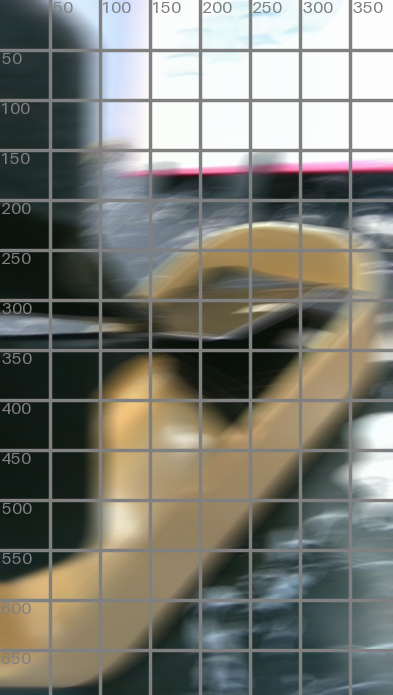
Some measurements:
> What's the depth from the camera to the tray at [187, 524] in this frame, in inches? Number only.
3.9
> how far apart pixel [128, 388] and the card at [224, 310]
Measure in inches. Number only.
2.8
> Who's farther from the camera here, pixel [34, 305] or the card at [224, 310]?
card at [224, 310]
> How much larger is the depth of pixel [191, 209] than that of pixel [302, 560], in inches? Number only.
9.1
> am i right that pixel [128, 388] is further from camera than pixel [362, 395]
yes
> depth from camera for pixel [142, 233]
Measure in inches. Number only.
14.0
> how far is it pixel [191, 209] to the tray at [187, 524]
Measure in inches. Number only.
11.9
